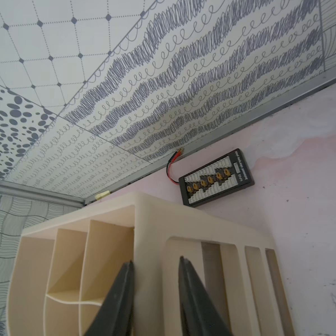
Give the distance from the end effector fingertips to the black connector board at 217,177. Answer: 30.1 cm.
